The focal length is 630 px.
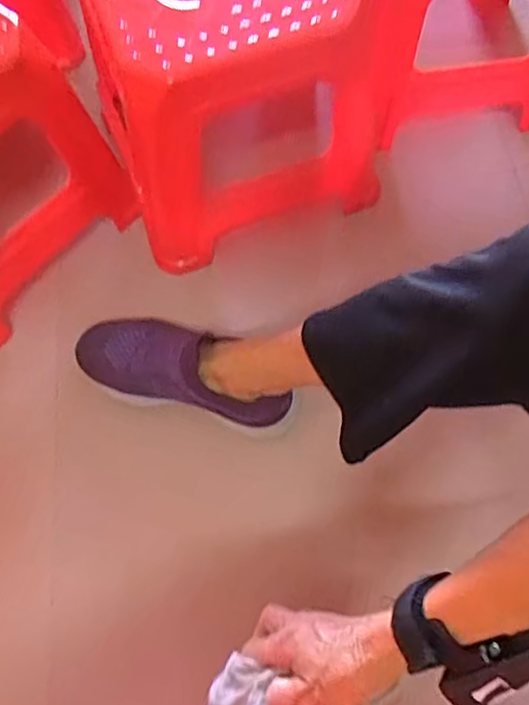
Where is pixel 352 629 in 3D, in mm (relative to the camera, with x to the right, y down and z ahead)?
(61, 189, 434)

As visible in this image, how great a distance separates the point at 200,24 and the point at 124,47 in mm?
72

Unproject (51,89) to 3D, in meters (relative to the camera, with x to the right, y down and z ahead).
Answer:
(-0.203, -0.252, 0.597)

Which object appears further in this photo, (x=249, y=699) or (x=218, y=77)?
(x=218, y=77)

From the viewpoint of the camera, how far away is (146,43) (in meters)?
0.56

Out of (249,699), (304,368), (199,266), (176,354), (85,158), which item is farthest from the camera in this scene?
(199,266)

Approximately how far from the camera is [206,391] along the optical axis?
24.94 inches

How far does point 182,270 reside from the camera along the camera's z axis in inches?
30.79

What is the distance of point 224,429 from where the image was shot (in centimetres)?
68.3

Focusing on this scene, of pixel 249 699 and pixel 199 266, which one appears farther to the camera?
pixel 199 266

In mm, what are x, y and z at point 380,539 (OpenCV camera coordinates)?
(121, 194, 655)

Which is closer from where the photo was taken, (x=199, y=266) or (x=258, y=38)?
(x=258, y=38)

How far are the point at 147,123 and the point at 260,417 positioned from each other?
0.32 m

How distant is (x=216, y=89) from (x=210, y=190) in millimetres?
133

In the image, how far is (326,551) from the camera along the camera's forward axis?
2.155 ft

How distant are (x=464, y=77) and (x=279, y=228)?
293mm

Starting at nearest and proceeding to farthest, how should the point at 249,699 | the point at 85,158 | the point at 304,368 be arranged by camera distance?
the point at 249,699, the point at 304,368, the point at 85,158

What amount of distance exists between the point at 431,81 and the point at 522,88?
0.13 m

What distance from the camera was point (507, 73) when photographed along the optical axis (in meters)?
0.74

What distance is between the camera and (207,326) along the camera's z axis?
0.79m

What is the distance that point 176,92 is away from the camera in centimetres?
57.2

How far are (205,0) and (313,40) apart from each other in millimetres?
111

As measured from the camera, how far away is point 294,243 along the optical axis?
0.80 m
